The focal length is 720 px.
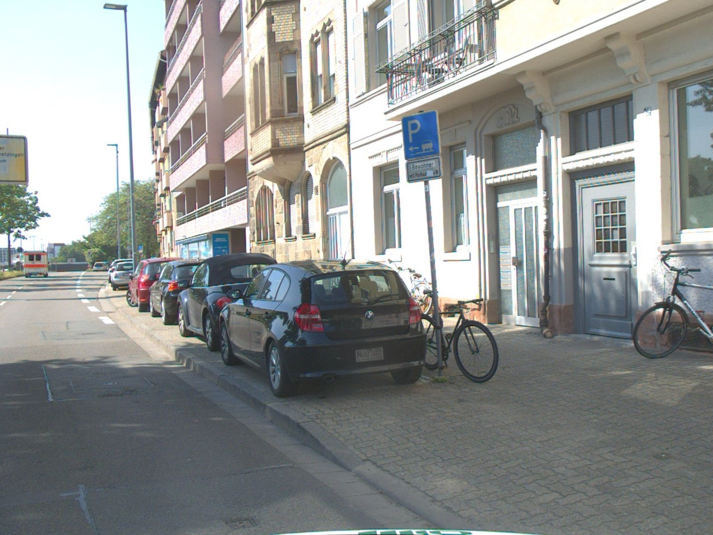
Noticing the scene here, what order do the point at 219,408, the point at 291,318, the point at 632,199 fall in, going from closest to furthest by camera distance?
1. the point at 291,318
2. the point at 219,408
3. the point at 632,199

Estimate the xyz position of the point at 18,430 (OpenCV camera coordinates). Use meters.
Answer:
(-3.23, 1.48, 6.99)

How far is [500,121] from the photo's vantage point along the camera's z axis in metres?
12.7

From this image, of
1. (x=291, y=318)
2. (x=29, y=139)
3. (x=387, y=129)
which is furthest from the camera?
(x=29, y=139)

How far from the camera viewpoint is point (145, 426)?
7.01 meters

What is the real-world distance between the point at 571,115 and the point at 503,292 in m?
3.44

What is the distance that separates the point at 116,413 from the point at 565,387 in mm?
4714

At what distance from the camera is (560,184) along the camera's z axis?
11269 mm

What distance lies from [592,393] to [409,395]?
1898mm

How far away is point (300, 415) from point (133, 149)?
20832 mm

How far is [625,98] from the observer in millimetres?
10182

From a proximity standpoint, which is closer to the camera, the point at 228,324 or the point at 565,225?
the point at 228,324

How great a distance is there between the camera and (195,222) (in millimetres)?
41755

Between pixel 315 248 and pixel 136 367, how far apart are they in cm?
1071

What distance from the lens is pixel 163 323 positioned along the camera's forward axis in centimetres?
1735

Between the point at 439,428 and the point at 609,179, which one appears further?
the point at 609,179

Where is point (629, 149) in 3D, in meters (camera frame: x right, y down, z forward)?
(3.81, -1.57, 9.93)

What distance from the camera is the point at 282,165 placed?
22.1 meters

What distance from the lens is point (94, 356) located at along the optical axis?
12.7 metres

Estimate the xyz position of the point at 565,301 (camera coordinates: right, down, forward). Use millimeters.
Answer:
(3293, 511, 11245)

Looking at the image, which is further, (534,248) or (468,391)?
(534,248)

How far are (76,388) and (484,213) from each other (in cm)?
753

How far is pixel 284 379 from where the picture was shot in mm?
7802
